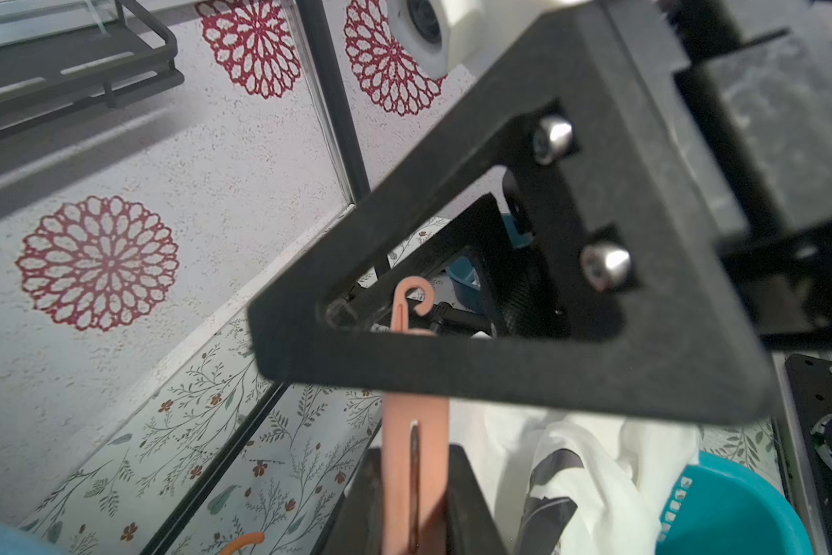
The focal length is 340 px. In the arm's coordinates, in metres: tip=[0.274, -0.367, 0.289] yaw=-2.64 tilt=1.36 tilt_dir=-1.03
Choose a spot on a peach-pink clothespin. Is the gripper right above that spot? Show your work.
Peach-pink clothespin: pixel (427, 446)
Where the gripper would land: (422, 463)
Gap right in the image: about 0.005 m
Gap up in the image: about -0.006 m (as if seen from straight overhead; perspective puts the point's pixel above the landing spot)
Image right, in the arm's axes = (cos(yaw), sin(yaw)) = (cos(-2.64), sin(-2.64)) = (-0.877, -0.481)
Image up, in the arm's axes = (-sin(yaw), cos(yaw)) = (0.481, -0.877)
Move = gap right * image right + gap up * image up = 0.005 * (-0.877, -0.481) + (-0.006) * (0.481, -0.877) = (-0.007, 0.003) m
Target = tip + move = (0.274, -0.367) + (-0.007, 0.003) = (0.267, -0.364) m
Length of the move = sqrt((-0.007)^2 + 0.003^2) = 0.008 m
Lined up (within 0.02 m)? 0.008 < 0.02, so yes
